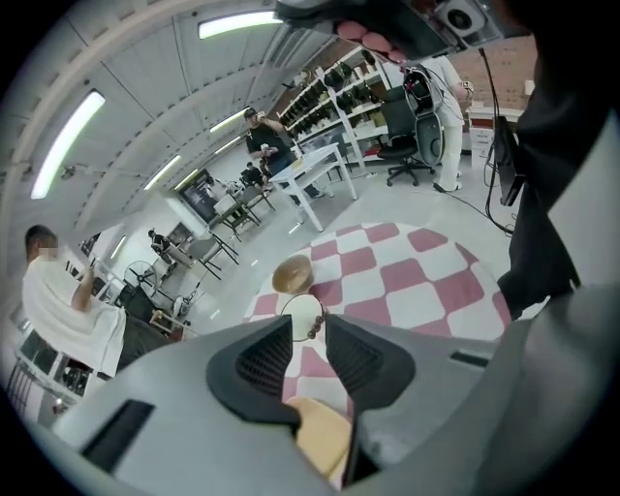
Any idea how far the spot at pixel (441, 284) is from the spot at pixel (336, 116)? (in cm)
319.9 centimeters
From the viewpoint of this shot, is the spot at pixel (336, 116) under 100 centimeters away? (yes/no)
no
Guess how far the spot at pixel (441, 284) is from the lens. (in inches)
8.2 inches
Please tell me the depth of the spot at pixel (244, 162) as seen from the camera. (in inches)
209.2 inches
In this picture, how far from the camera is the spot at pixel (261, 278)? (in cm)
178.0 centimeters
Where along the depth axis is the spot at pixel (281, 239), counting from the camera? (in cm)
218.0 centimeters
